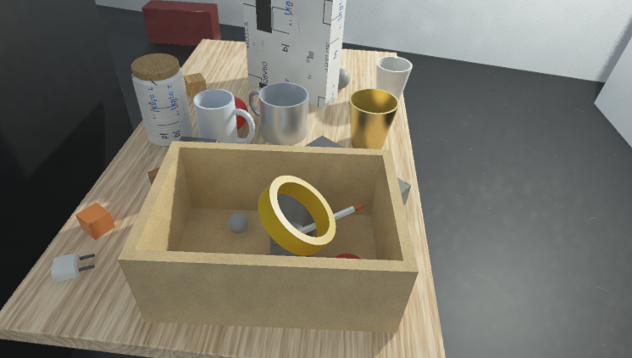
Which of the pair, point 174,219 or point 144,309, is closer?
point 144,309

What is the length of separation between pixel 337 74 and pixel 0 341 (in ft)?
3.02

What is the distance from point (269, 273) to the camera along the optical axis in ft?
1.35

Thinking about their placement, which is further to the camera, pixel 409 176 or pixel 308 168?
pixel 409 176

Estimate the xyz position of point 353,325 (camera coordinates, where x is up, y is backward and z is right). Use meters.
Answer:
(-0.170, -0.475, 0.044)

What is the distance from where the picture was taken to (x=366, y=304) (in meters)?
0.45

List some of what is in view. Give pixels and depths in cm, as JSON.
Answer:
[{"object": "ball", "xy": [237, 223], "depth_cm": 56.4}, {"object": "mug", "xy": [221, 117], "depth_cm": 65.9}, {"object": "cup", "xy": [368, 123], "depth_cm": 69.3}]

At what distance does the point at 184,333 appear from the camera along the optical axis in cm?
46.8

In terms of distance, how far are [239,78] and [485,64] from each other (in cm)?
218.7

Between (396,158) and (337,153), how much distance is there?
22.7 centimetres

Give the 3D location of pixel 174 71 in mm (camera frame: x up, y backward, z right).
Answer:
(177, -657, -233)

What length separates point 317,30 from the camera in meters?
0.76

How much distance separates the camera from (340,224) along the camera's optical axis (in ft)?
1.99

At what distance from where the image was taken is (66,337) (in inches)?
18.08

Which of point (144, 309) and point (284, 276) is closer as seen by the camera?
point (284, 276)

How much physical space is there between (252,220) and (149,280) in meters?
0.20

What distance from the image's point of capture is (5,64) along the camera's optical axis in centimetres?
79.0

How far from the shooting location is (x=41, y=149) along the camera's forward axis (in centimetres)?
91.4
